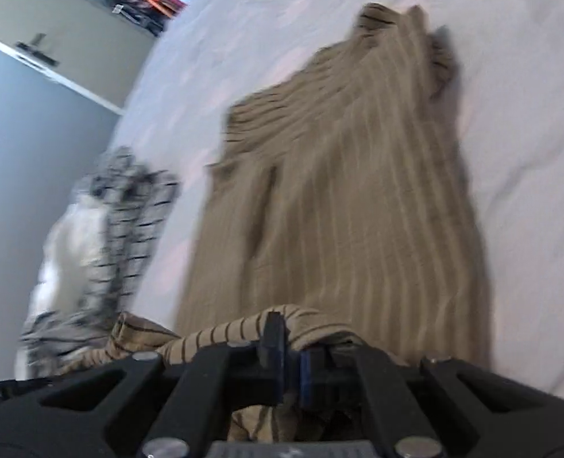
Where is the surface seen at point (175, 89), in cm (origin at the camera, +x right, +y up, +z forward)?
(-24.2, 31.3, 92.1)

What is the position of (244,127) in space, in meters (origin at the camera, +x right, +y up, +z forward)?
(-0.041, 0.111, 0.466)

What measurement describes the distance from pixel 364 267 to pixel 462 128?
0.12m

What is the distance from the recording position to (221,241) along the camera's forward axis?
383mm

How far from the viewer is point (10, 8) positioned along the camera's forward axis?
1869mm

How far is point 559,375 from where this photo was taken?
0.525ft

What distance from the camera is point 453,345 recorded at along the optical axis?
196 mm

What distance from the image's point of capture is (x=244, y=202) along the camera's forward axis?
14.54 inches

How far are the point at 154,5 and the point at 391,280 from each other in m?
4.29

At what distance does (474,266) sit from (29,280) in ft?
6.40

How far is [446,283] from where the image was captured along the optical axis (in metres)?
0.21

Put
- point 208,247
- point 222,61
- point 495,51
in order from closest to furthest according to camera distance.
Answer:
point 495,51
point 208,247
point 222,61

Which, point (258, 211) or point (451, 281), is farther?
point (258, 211)

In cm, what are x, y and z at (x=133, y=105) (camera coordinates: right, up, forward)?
(-48.3, 39.8, 130.2)

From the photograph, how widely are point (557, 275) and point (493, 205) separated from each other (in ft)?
0.20

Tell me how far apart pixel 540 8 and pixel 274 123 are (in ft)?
0.89

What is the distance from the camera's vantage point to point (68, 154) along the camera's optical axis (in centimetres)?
198.6

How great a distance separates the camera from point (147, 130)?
3.119ft

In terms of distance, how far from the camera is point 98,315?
1.796ft

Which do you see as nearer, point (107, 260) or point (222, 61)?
point (107, 260)

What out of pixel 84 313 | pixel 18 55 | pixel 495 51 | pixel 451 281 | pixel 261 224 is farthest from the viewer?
pixel 18 55

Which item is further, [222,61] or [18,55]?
[18,55]

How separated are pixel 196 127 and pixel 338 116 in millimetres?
400
